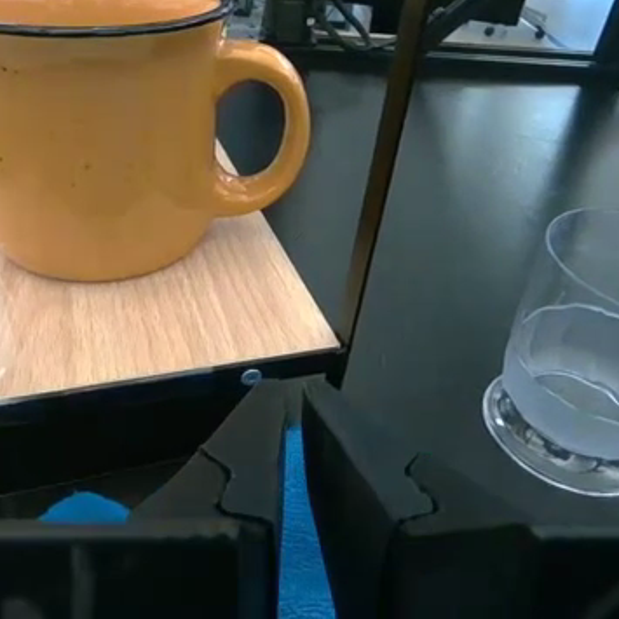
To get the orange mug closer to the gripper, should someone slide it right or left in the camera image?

right

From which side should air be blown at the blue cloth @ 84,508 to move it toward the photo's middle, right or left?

left

